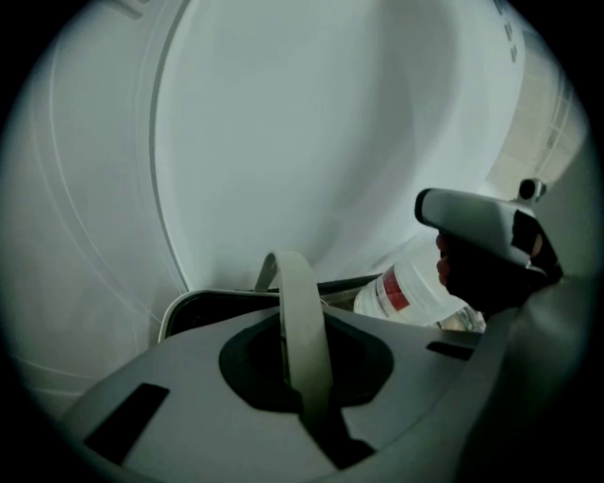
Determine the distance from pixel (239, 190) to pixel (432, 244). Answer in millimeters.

About 498 millimeters.

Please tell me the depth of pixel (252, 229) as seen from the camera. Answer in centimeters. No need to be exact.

It's 21 centimeters away.

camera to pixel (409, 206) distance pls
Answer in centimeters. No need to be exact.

Roughly 29 centimeters from the viewpoint.

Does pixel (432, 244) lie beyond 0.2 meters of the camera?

yep

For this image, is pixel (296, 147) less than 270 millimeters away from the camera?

yep

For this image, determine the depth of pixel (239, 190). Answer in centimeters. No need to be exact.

Around 16 centimeters.

